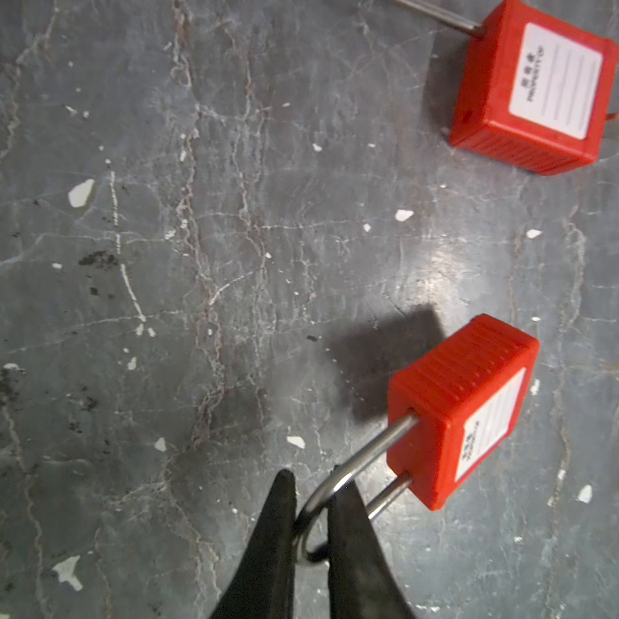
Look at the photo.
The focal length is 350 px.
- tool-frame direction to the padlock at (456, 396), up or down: up
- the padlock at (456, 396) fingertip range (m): 0.046
